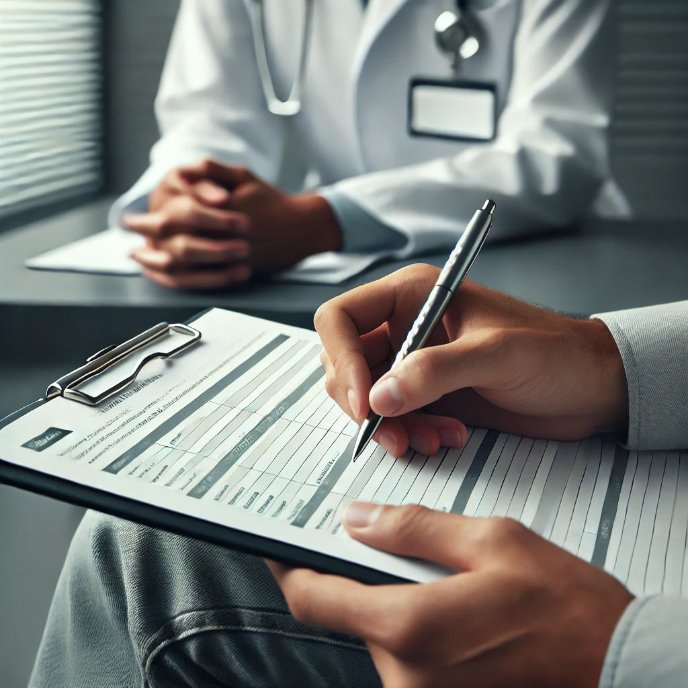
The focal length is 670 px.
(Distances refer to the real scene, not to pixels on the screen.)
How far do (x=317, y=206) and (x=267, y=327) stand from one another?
357 millimetres

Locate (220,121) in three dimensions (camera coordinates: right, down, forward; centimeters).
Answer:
(-19, -34, 103)

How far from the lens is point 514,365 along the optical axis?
0.36m

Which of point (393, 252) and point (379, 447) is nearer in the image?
point (379, 447)

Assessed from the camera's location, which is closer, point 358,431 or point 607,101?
point 358,431

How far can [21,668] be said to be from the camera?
702 millimetres

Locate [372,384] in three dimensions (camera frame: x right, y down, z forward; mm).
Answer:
(16, 23, 377)

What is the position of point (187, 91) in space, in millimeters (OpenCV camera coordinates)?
(-243, -391, 1046)

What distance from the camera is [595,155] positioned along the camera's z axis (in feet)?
3.03

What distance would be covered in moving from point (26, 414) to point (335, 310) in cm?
18

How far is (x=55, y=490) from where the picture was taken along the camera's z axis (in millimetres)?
299

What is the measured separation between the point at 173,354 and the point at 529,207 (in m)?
0.61

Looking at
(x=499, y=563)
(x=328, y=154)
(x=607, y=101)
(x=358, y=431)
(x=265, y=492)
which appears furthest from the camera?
(x=328, y=154)

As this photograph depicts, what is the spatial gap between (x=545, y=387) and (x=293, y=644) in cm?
19

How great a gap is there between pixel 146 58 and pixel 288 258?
0.90 m

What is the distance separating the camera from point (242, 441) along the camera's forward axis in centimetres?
35

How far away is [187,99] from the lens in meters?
1.05

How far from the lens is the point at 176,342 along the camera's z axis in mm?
450

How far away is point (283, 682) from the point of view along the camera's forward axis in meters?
0.37

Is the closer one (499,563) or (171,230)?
(499,563)

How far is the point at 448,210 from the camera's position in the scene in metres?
0.85

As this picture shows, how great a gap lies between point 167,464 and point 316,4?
3.00ft

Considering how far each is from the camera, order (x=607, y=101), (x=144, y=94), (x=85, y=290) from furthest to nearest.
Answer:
(x=144, y=94)
(x=607, y=101)
(x=85, y=290)
